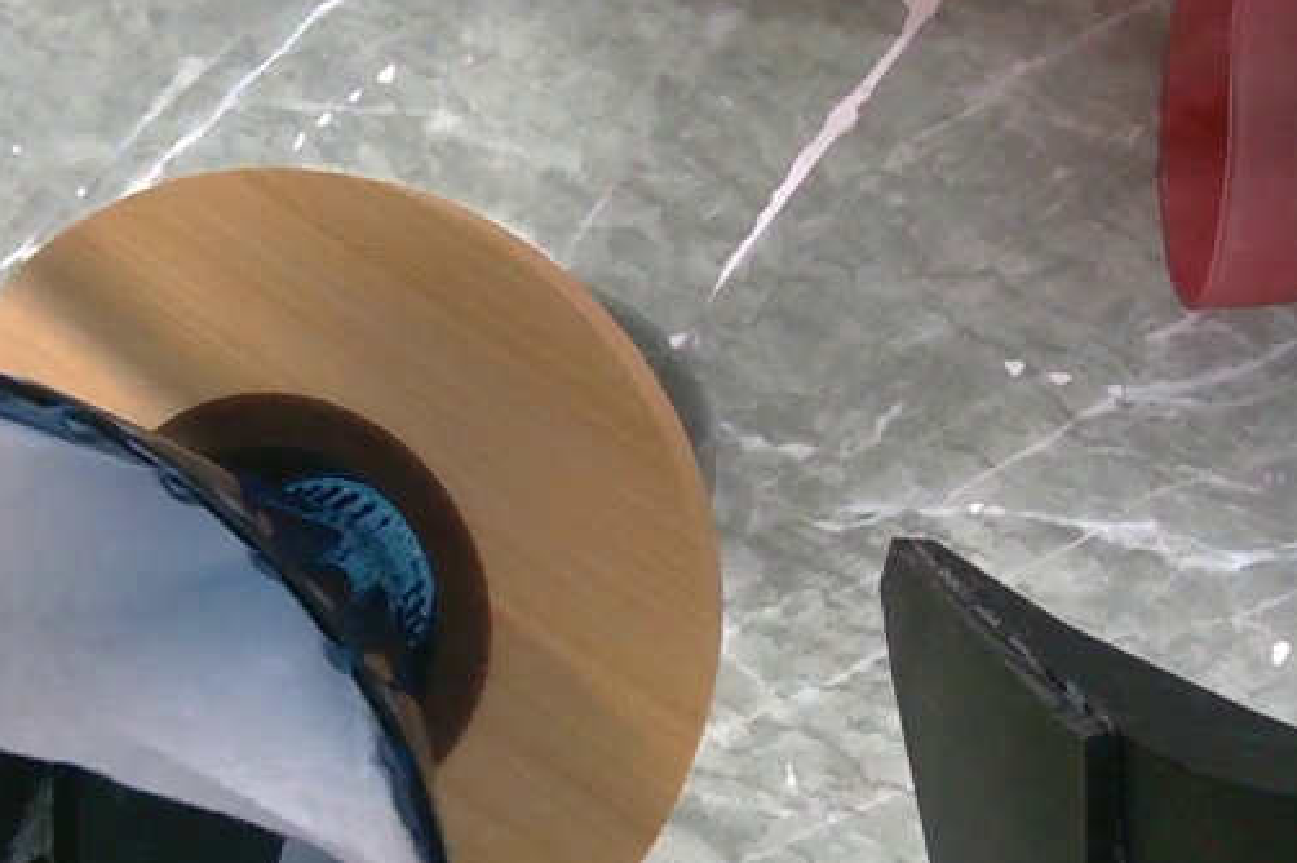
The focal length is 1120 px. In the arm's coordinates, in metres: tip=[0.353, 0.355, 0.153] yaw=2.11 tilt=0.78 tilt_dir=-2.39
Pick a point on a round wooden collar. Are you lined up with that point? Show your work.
Round wooden collar: pixel (280, 282)
Going straight down, the gripper lands at: (609, 561)
Offset right in the image ≈ -0.044 m
Offset up in the image ≈ 0.037 m
Image right, in the arm's axes = (cos(yaw), sin(yaw)) = (cos(2.11), sin(2.11)) = (-0.513, 0.858)
Image up, in the arm's axes = (-sin(yaw), cos(yaw)) = (-0.858, -0.513)
Move = offset right × image right + offset up × image up = -0.044 × (-0.513, 0.858) + 0.037 × (-0.858, -0.513) = (-0.009, -0.057) m
Target = tip + move = (0.353, 0.355) + (-0.009, -0.057) = (0.344, 0.298) m
Length of the move = √((-0.009)² + (-0.057)²) = 0.058 m
Lined up (within 0.02 m)? 0.058 ≥ 0.02, so no
